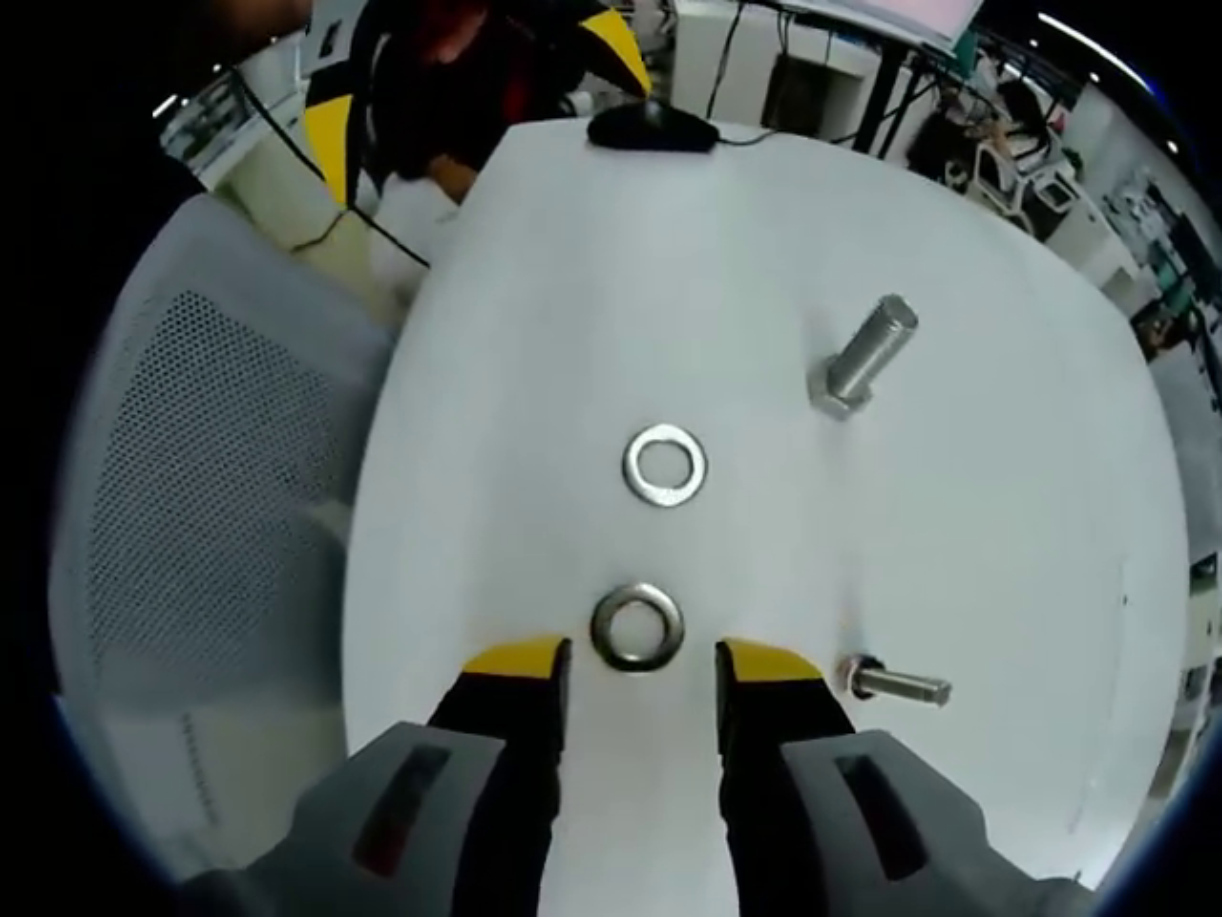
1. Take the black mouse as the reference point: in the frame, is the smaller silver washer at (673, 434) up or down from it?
down
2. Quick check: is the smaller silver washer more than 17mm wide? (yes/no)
yes
